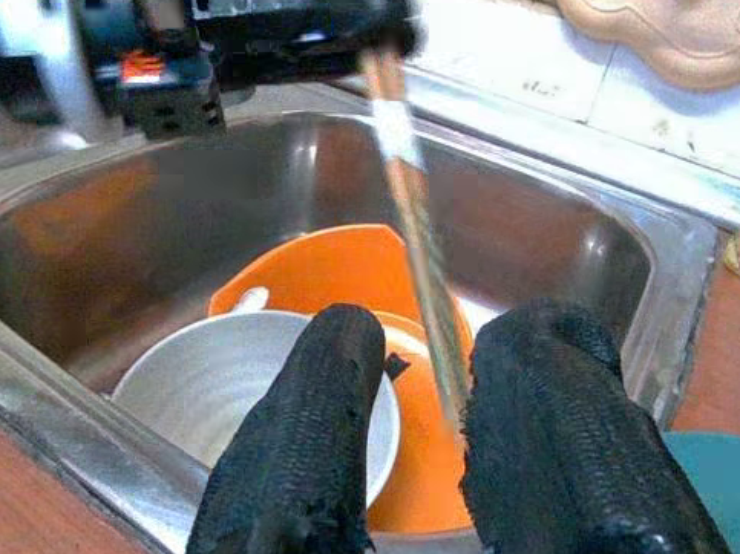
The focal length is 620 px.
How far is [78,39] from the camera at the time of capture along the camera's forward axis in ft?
0.589

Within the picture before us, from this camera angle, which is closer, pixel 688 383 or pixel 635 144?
pixel 688 383

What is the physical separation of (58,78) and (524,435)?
0.554 feet

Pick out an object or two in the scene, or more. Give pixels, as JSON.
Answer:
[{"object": "sticks", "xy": [405, 196]}]

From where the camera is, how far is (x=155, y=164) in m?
0.458

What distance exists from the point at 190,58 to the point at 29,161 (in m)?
0.277

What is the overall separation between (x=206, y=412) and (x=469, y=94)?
0.374m

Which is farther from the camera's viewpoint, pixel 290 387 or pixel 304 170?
pixel 304 170

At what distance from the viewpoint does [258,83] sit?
210 mm

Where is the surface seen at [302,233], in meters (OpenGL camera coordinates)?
(-0.063, 0.041, -0.576)

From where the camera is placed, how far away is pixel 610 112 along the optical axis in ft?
1.713

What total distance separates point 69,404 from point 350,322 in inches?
7.65

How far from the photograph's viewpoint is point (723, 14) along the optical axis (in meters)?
0.438

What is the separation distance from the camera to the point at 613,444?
62 millimetres

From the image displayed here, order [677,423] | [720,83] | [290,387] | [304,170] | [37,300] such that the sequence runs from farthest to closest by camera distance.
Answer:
[304,170] > [720,83] > [37,300] > [677,423] > [290,387]

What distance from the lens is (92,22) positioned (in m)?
0.180

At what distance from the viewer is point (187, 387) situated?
0.383m

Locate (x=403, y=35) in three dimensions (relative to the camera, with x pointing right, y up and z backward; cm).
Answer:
(1.1, 7.8, -19.8)
